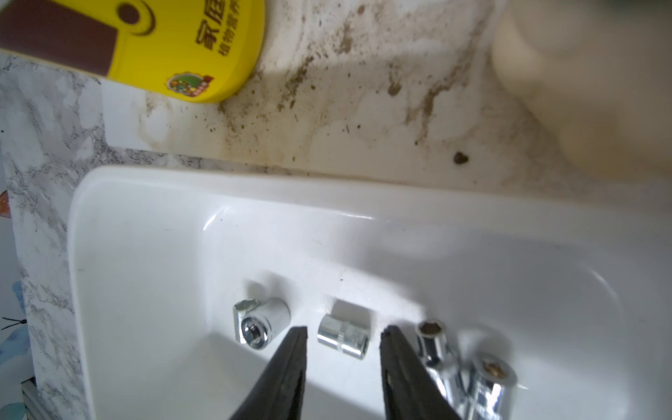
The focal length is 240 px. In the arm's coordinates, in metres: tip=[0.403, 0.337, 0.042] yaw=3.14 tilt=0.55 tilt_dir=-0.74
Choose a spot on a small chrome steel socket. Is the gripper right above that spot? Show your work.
Small chrome steel socket: pixel (342, 337)
Where the gripper would land: (360, 309)
Error right in the picture ≈ -0.010 m
Error up in the picture ≈ -0.017 m
Picture right, in the arm's axes = (cos(yaw), sin(yaw)) = (cos(3.14), sin(3.14)) = (-1.000, 0.002)
Picture up, in the arm's axes = (-sin(yaw), cos(yaw)) = (-0.002, -1.000)
Move = error right · picture right + error up · picture up = -0.010 · (-1.000, 0.002) + (-0.017) · (-0.002, -1.000) = (0.010, 0.017) m
Target = tip + move = (0.403, 0.337) + (0.010, 0.017) = (0.413, 0.354) m
Length of the move = √(0.010² + 0.017²) = 0.01972 m
Lined up (within 0.02 m)? 0.01972 < 0.02, so yes
